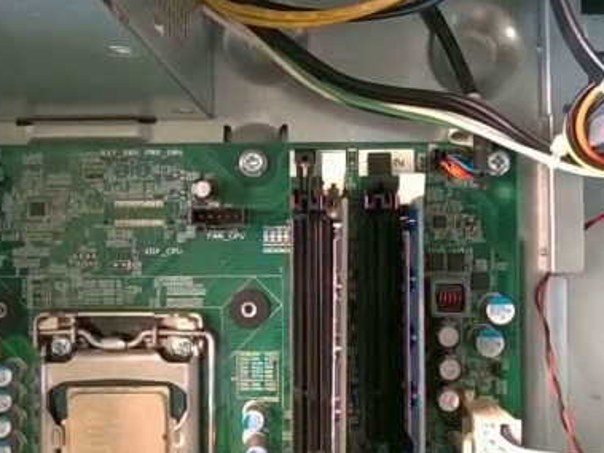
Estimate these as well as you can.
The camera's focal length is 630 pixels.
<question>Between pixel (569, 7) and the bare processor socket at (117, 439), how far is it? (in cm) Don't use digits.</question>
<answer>sixteen centimetres</answer>
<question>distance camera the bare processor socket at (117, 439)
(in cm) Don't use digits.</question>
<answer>eighteen centimetres</answer>
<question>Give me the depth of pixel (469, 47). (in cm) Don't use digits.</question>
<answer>twenty centimetres</answer>
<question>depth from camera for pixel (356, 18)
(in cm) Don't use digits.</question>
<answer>sixteen centimetres</answer>
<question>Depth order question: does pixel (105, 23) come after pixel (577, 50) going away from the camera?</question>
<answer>no</answer>
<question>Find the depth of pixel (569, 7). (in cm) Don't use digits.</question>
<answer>thirteen centimetres</answer>
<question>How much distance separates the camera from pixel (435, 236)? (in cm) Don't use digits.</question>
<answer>nineteen centimetres</answer>
